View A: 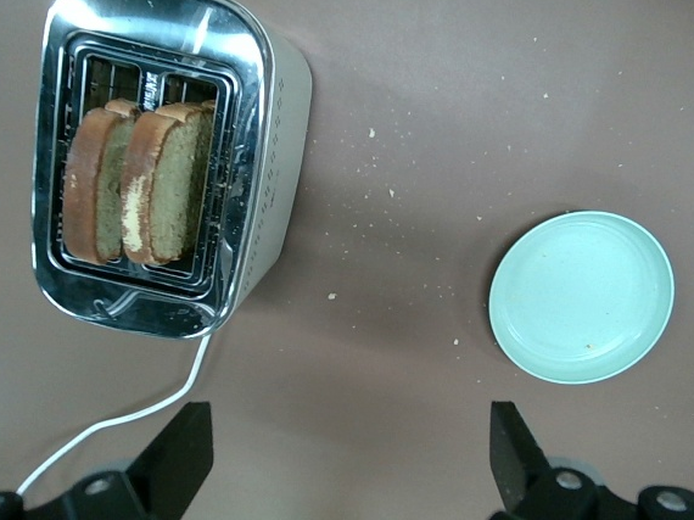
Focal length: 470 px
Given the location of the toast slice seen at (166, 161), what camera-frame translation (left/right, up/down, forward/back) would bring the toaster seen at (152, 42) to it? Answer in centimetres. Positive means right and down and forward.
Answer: (1.5, 7.9, -1.4)
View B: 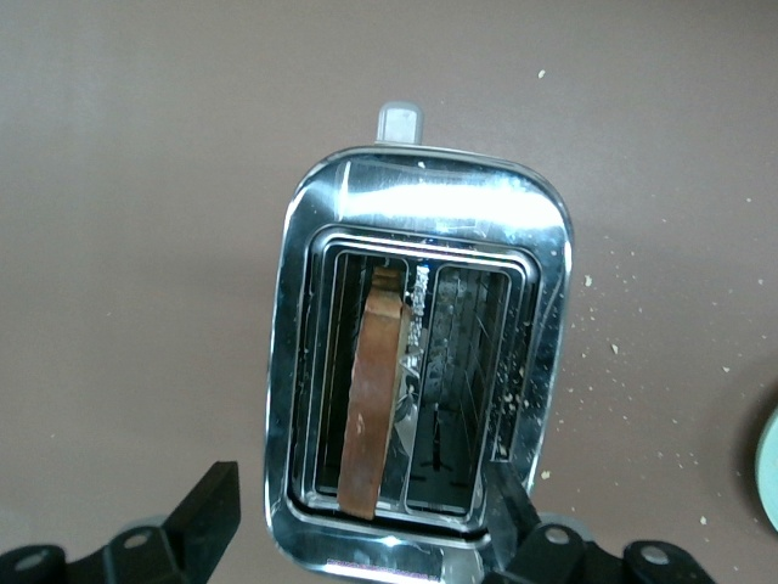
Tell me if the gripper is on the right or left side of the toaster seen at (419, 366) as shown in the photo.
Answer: left
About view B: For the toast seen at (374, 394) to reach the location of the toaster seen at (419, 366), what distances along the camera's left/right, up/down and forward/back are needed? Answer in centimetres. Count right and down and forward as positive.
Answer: (2.2, -0.5, 4.5)
